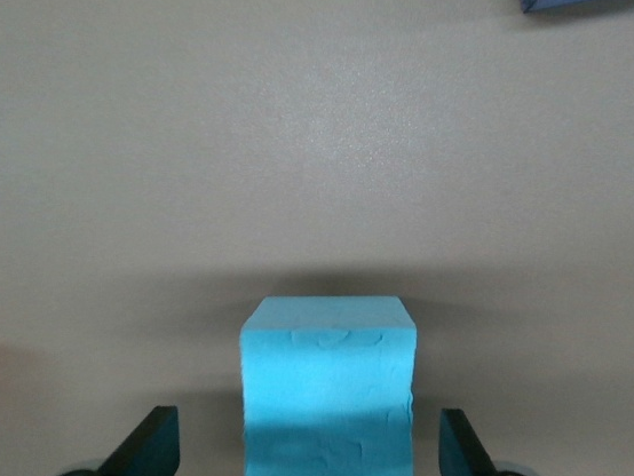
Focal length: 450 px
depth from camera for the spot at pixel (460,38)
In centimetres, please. 19.5cm.
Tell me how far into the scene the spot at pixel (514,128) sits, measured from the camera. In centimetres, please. 19.6cm.
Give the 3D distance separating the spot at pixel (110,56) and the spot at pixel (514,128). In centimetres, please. 18.4cm.
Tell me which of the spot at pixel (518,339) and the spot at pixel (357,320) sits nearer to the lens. The spot at pixel (357,320).
